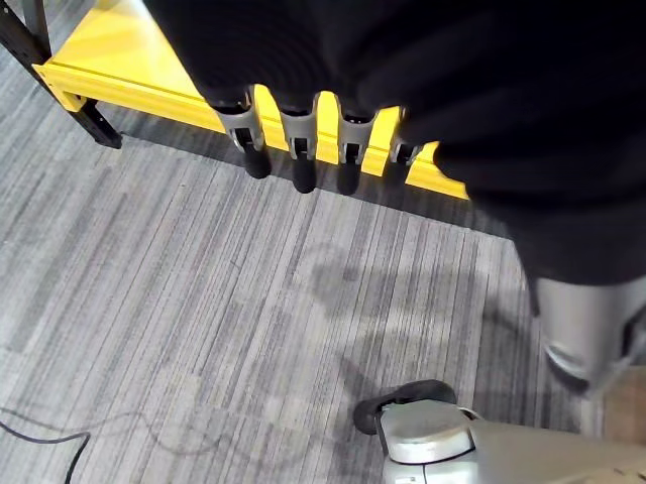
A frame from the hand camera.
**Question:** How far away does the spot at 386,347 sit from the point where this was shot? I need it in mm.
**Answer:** Its depth is about 583 mm.

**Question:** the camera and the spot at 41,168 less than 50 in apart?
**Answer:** Yes

